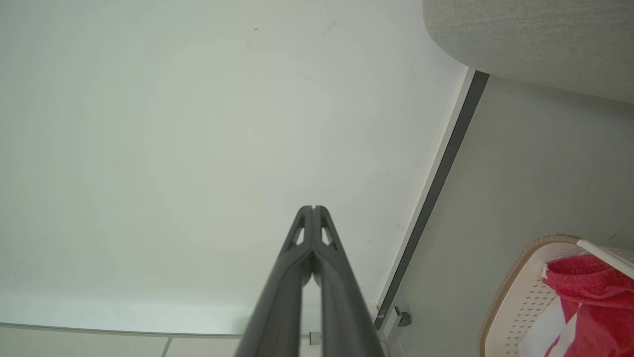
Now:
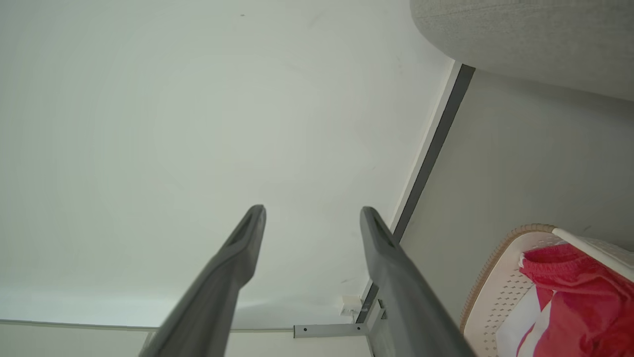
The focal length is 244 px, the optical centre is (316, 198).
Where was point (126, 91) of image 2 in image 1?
[145, 107]
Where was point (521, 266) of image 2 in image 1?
[544, 276]
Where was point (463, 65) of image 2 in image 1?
[477, 72]
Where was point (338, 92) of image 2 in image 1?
[350, 100]
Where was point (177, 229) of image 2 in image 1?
[194, 238]
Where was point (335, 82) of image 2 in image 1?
[348, 90]
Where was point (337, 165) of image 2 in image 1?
[350, 172]
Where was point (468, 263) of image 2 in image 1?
[487, 271]
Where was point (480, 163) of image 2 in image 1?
[498, 168]
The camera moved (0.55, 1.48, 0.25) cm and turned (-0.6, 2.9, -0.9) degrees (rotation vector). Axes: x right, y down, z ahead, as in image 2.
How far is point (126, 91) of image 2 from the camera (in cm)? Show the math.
Same point in image 1: (145, 107)
Lens distortion: small
With the camera's turn undone = (145, 107) rotated by (0.6, -2.9, 0.9) degrees = (127, 98)
Parallax in y = 98 − 91 = 7 px, too small to triangulate
Estimated depth ≈ 56.8 cm
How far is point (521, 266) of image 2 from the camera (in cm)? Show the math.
Same point in image 1: (544, 276)
Lens distortion: too large to triangulate
Estimated depth ≈ 37.1 cm
